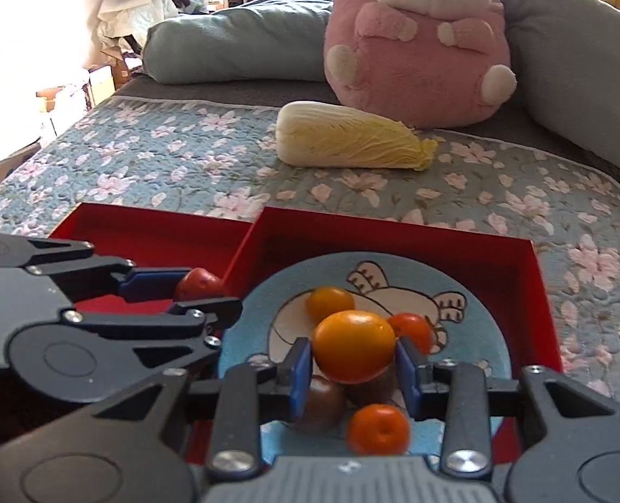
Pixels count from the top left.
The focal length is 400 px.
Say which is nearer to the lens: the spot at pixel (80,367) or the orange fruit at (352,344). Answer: Pretty sure it's the spot at pixel (80,367).
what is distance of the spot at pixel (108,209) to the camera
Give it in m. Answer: The spot at pixel (108,209) sits about 0.409 metres away.
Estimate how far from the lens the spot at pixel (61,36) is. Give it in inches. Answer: About 55.3 inches from the camera.
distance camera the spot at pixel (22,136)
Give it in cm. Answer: Around 107.5 centimetres.
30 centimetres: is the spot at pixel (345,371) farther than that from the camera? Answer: No
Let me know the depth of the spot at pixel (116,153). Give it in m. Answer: About 0.562 metres.
